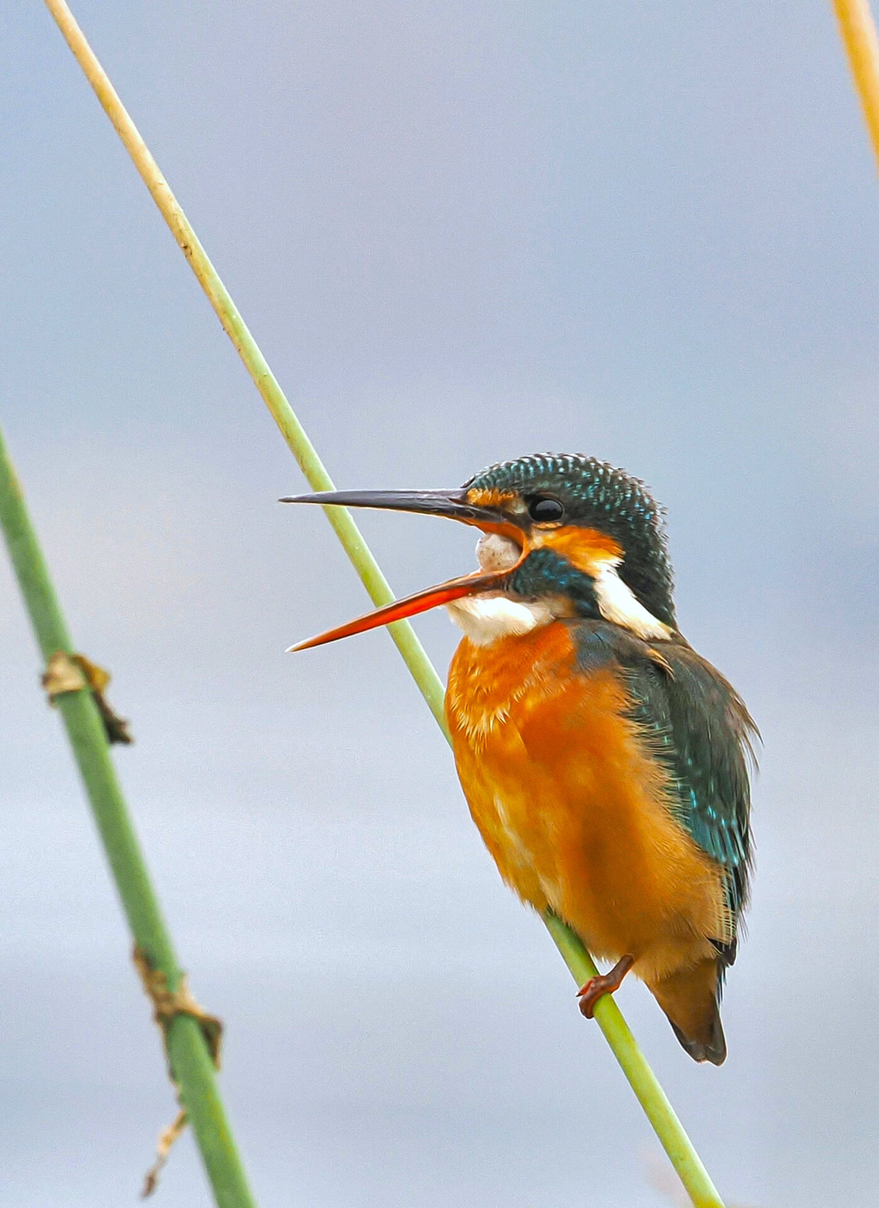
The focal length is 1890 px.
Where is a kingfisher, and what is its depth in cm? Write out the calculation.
Location: (591, 725)
Opposite edges: (495, 469), (717, 1063)
Apparent size = √((717 - 495)² + (1063 - 469)²) = 634 px
True size ≈ 12.8 cm
Distance from the camera = focal length × true size / apparent size = 1890 × 12.8 / 634 = 38.2 cm
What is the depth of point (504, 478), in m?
0.377
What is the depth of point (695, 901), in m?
0.390
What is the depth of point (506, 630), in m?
0.378
